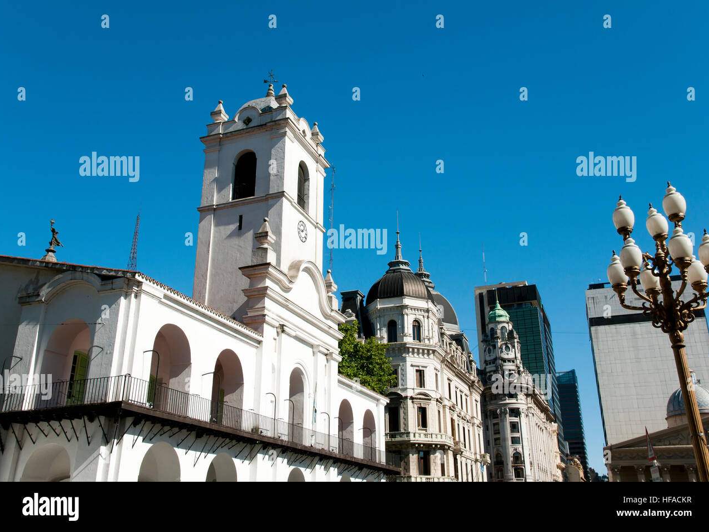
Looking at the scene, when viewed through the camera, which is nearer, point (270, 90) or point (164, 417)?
point (164, 417)

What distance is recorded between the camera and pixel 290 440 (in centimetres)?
2895

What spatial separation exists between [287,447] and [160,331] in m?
8.22

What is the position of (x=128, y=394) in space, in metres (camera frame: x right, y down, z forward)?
(-7.31, 4.14, 19.55)

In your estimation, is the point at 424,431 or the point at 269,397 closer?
the point at 269,397

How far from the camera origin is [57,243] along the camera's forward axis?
1194 inches

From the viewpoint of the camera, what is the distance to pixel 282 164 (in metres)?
33.5

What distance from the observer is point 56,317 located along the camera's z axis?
2194cm

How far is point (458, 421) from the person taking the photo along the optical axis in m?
65.0

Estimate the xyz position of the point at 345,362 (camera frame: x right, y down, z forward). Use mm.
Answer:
(-725, 7781, 49066)

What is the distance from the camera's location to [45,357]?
2167 cm

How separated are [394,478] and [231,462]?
23605 millimetres

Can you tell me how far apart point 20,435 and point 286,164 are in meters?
18.9

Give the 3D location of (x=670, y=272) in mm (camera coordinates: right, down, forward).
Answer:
(7867, 166, 15038)

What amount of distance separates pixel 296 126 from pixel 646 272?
79.6 ft

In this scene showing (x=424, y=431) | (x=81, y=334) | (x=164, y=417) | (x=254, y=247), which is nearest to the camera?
(x=164, y=417)

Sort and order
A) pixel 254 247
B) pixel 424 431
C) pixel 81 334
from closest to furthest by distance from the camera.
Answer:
pixel 81 334
pixel 254 247
pixel 424 431

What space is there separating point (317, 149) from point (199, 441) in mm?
21167

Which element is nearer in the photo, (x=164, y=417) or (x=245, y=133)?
(x=164, y=417)

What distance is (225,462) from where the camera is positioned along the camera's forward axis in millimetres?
24913

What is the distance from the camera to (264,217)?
33.0m

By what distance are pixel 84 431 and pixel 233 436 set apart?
6.34 m

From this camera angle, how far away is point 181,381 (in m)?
23.3
